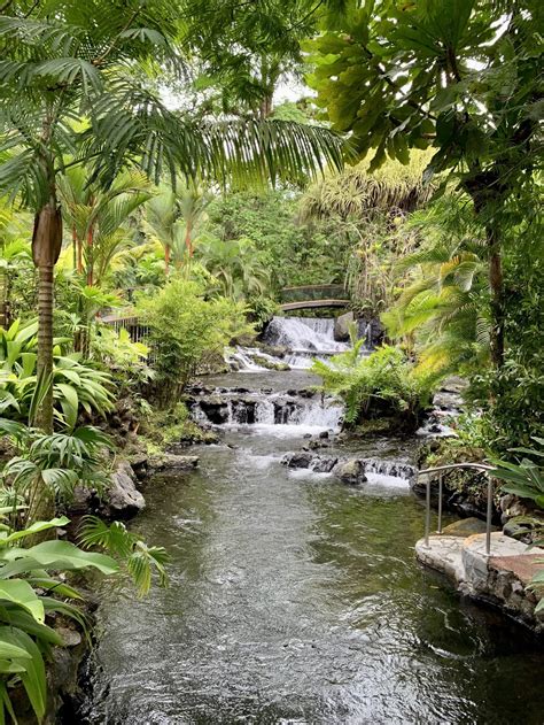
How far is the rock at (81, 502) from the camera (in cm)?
685.9
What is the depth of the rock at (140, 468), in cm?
853.9
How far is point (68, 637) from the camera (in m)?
3.570
